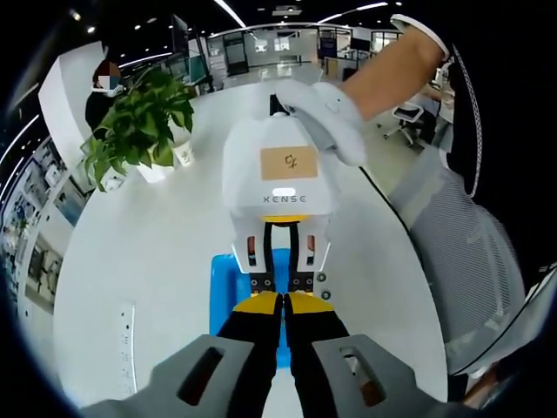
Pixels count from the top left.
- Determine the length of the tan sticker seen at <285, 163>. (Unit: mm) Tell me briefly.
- Best guess, 25 mm.
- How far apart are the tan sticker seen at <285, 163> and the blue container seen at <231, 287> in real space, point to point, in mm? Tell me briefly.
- Around 260 mm.
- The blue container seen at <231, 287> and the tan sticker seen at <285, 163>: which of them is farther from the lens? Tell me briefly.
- Farther: the blue container
